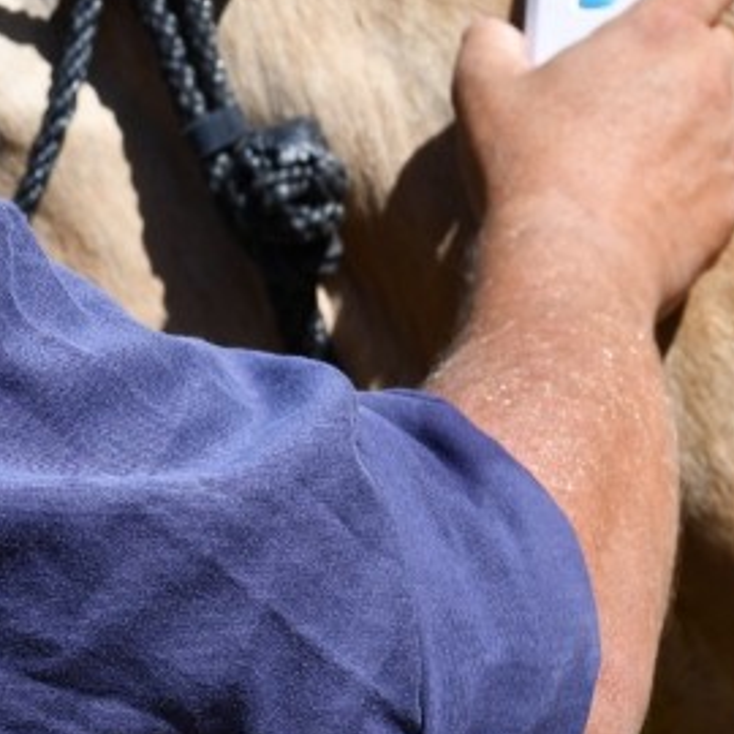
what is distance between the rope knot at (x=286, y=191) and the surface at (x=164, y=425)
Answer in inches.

13.4 in

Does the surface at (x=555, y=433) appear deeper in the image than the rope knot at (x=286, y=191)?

No

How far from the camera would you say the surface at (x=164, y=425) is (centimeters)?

106.0 cm

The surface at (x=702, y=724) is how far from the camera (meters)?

1.440 m

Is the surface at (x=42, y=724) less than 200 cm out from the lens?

Yes

